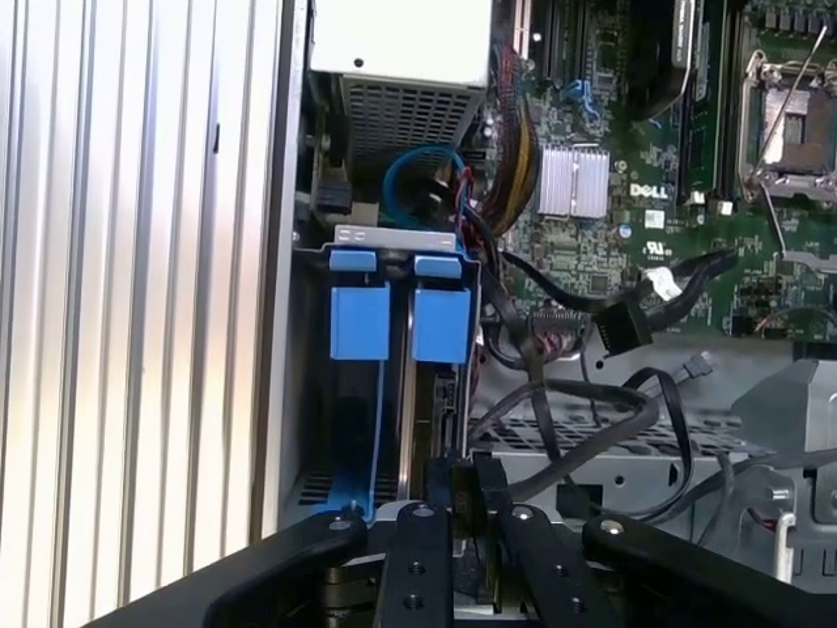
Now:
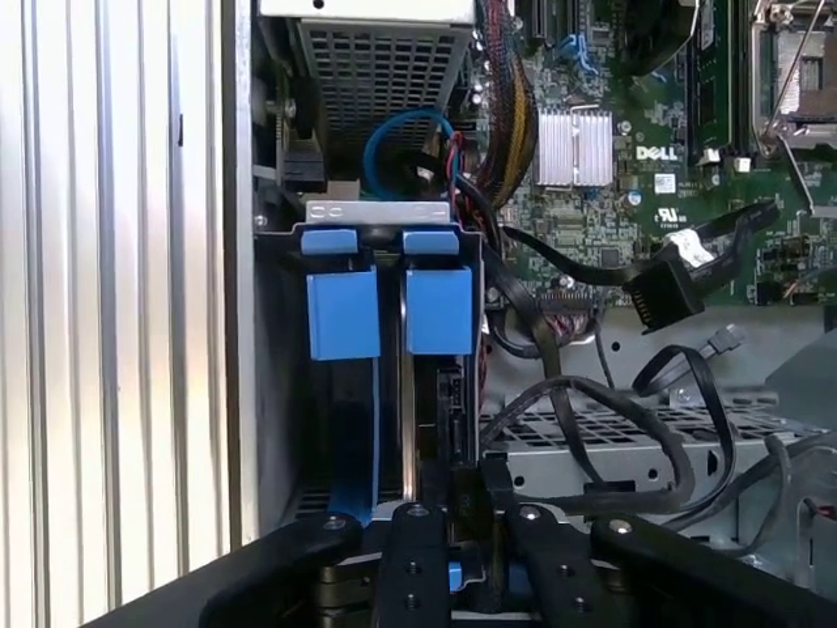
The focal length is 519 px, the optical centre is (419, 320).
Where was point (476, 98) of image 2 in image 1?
[487, 131]
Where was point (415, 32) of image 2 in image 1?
[437, 89]
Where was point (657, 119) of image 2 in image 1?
[651, 160]
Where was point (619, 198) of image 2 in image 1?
[611, 230]
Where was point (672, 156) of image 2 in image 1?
[663, 195]
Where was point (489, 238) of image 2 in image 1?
[489, 261]
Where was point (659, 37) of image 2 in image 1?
[655, 90]
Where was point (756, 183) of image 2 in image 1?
[738, 225]
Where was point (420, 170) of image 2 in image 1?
[432, 195]
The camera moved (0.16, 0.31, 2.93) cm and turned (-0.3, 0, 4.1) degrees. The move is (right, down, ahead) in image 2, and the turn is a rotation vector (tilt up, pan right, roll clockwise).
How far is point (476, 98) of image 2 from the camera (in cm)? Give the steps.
Same point in image 1: (487, 131)
Lens distortion: small
With the camera's turn undone = (487, 131) rotated by (0.3, 0, -4.1) degrees = (473, 124)
Shift in y = 124 − 98 = 26 px
Pixels from centre = 124 − 320 = -196 px
Depth = (focal length × move down − pixels from centre × move ahead) / shift = (519 × 0.31 − (-196) × 2.93) / 26 = (160.89 − (-574.28)) / 26 = 735.17 / 26 = 28.3 cm
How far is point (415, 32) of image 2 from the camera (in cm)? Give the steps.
Same point in image 1: (437, 89)
Lens distortion: small
With the camera's turn undone = (437, 89) rotated by (0.3, 0, -4.1) degrees = (420, 85)
Shift in y = 85 − 32 = 53 px
Pixels from centre = 85 − 320 = -235 px
Depth = (focal length × move down − pixels from centre × move ahead) / shift = (519 × 0.31 − (-235) × 2.93) / 53 = (160.89 − (-688.55)) / 53 = 849.44 / 53 = 16.0 cm
